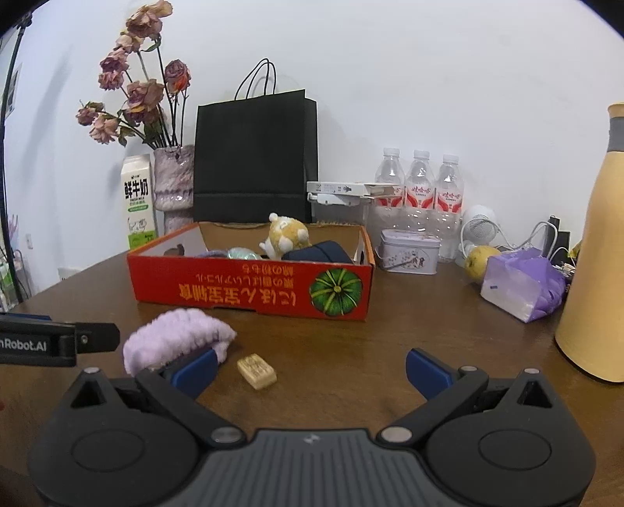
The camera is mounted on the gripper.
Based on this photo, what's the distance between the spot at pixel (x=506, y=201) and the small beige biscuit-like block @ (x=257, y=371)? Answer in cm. 60.7cm.
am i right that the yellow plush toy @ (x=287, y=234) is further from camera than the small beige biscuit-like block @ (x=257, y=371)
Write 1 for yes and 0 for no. 1
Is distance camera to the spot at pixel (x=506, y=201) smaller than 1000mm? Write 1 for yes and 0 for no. 1
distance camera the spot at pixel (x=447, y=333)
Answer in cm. 30.5cm.
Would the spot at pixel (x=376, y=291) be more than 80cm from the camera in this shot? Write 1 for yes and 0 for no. 0
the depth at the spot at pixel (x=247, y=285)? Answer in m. 0.330m.
